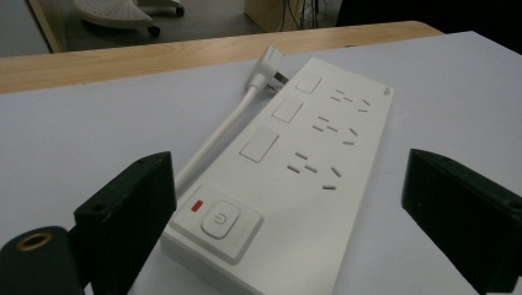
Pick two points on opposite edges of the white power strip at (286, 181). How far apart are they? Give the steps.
Actual span ≈ 8.4 cm
Edges: (220, 155), (357, 209)
Span in pixels = √((357 - 220)² + (209 - 155)²) = 147 px
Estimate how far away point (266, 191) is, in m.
0.147
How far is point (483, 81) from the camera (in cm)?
33.8
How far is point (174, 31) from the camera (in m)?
1.663
